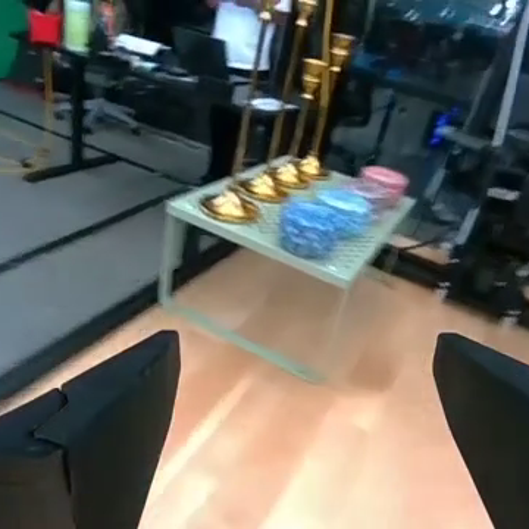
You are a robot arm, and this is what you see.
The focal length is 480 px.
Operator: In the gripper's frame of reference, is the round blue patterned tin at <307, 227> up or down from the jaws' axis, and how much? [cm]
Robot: 6.5 cm down
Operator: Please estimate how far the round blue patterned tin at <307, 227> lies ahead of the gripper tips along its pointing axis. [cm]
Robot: 35.8 cm
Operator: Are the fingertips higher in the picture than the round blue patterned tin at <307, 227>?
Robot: no
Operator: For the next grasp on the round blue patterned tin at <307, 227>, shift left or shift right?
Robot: right
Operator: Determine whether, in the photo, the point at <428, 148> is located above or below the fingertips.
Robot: above
